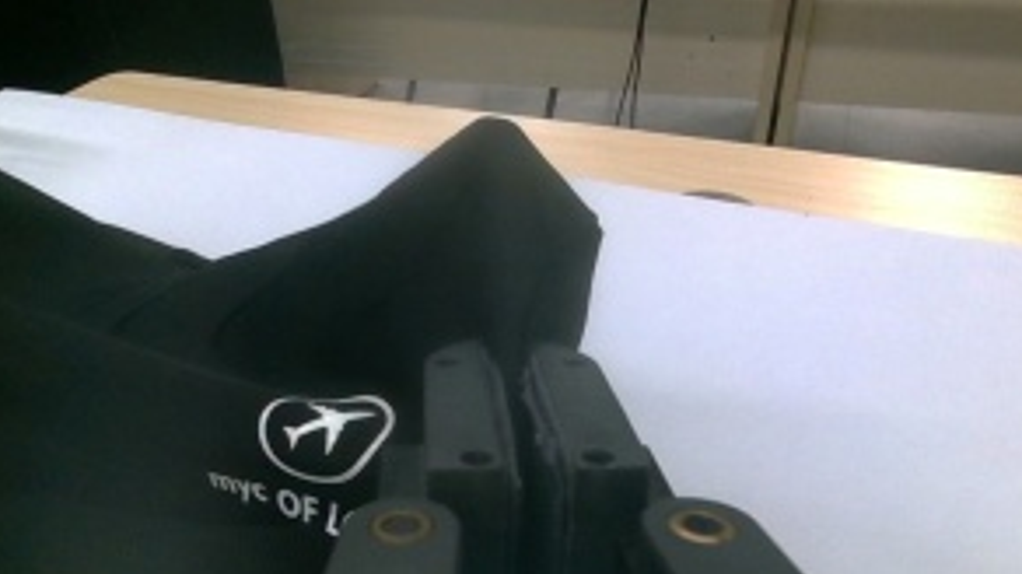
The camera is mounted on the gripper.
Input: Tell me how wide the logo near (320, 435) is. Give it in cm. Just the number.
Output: 1.4
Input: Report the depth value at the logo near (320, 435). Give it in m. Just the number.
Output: 0.137
